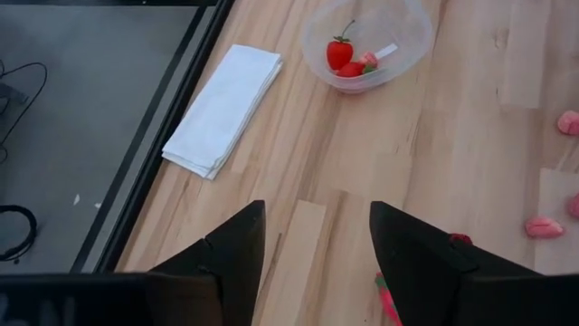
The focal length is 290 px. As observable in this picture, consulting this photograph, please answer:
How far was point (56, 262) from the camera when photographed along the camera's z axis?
4.922ft

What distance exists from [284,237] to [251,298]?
0.310m

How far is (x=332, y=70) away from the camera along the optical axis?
452mm

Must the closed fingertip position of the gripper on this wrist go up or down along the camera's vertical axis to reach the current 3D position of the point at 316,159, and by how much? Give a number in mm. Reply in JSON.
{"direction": "up", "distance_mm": 28}

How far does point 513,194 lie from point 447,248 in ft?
1.135

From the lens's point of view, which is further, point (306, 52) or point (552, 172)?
point (306, 52)

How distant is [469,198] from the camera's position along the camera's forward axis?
1.135ft

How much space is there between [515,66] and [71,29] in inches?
114.17

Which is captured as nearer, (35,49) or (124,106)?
(124,106)

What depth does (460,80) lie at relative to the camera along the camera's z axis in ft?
1.318

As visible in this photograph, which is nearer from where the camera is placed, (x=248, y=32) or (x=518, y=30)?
(x=518, y=30)

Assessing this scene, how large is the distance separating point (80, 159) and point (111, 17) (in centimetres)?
116.4

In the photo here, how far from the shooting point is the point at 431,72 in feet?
1.367

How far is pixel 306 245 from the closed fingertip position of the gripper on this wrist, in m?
0.281

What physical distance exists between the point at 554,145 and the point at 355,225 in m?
0.252

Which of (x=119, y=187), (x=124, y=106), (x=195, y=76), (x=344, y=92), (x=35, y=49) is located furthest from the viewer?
(x=35, y=49)

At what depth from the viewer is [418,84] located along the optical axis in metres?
0.416

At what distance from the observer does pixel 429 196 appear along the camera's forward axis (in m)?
0.360

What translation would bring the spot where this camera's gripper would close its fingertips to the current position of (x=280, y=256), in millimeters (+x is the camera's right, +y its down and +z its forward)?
(-25, 99, 272)

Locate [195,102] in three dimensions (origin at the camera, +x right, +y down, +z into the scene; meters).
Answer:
(-0.165, -0.109, 0.504)

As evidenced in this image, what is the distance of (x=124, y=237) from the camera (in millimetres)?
450

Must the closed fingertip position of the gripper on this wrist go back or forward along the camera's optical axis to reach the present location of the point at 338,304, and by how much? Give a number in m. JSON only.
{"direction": "forward", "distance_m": 0.233}

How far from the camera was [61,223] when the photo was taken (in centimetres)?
158.2

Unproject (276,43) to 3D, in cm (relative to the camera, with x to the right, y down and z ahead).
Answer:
(-2.7, -21.5, 51.7)

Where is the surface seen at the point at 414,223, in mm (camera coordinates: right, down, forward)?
(36, 17, 85)

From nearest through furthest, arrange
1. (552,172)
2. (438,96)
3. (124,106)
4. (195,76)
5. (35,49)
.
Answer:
1. (552,172)
2. (438,96)
3. (195,76)
4. (124,106)
5. (35,49)

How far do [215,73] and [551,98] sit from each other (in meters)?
0.490
